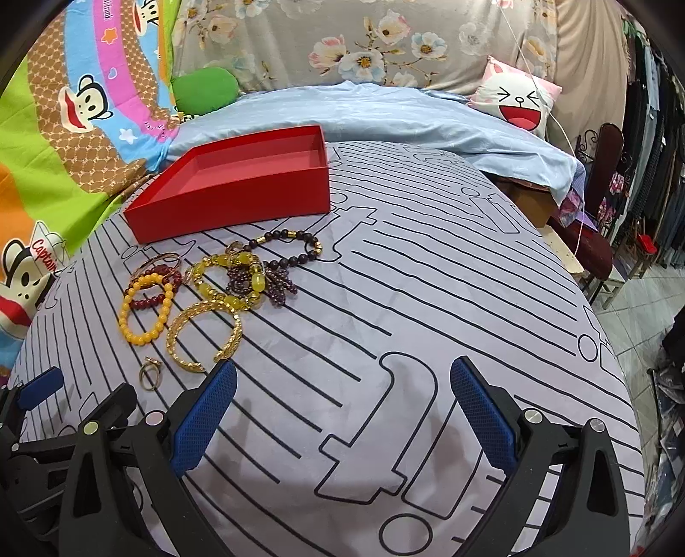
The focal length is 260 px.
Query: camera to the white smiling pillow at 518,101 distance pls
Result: 71 centimetres
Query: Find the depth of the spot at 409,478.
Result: 10 centimetres
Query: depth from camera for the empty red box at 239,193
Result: 23 centimetres
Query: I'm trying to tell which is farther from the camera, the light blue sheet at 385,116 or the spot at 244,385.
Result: the light blue sheet at 385,116
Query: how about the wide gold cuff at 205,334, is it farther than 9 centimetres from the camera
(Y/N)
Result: Y
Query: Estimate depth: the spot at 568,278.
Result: 20 centimetres
